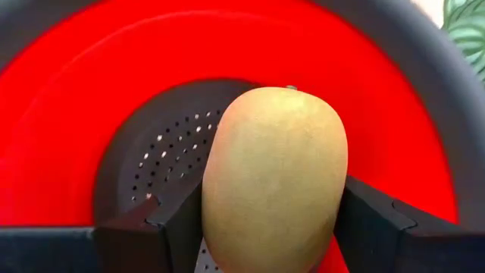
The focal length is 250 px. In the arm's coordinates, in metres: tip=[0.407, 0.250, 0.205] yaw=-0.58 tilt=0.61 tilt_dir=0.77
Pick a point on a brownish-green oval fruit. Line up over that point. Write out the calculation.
Brownish-green oval fruit: at (276, 174)
Where the gripper would land: (266, 181)
Error right in the picture: about -0.005 m (measured parallel to the ground, though from here the point appears right of the landing spot)
Error up in the picture: about -0.001 m
Picture right, in the arm's axes = (cos(yaw), sin(yaw)) = (cos(-0.58), sin(-0.58)) = (0.836, -0.548)
Picture up, in the arm's axes = (-sin(yaw), cos(yaw)) = (0.548, 0.836)
Move = error right * picture right + error up * picture up = -0.005 * (0.836, -0.548) + (-0.001) * (0.548, 0.836) = (-0.005, 0.002) m
Goal = tip + move = (0.407, 0.250) + (-0.005, 0.002) = (0.402, 0.252) m
Length of the move = sqrt((-0.005)^2 + 0.002^2) = 0.005 m
Lined up to begin with (within 0.02 m)? 0.005 < 0.02, so yes
